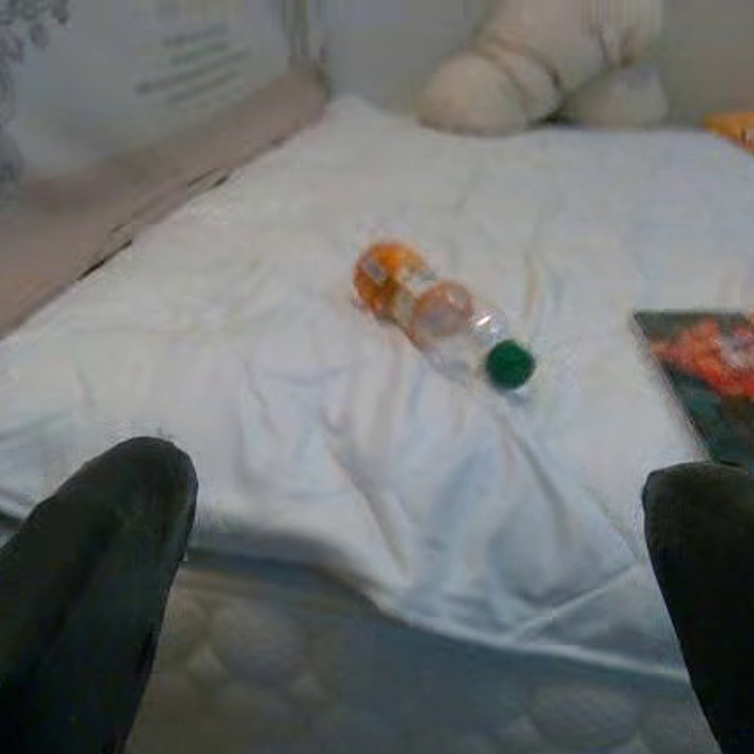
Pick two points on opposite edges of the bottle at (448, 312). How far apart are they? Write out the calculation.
True span ≈ 5.9 cm
Opposite edges: (423, 349), (466, 287)
Apparent span = sqrt((466 - 423)^2 + (349 - 287)^2) = 75 px
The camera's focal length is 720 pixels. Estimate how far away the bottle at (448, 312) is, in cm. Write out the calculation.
Distance from the camera = focal length * true span / apparent span = 720 * 5.9 / 75 = 56.6 cm
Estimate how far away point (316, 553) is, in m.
0.420
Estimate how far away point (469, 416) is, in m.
0.479
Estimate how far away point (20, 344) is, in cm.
53.3
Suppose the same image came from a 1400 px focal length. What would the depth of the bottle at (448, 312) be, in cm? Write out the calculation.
Distance from the camera = focal length * true span / apparent span = 1400 * 5.9 / 75 = 110.1 cm
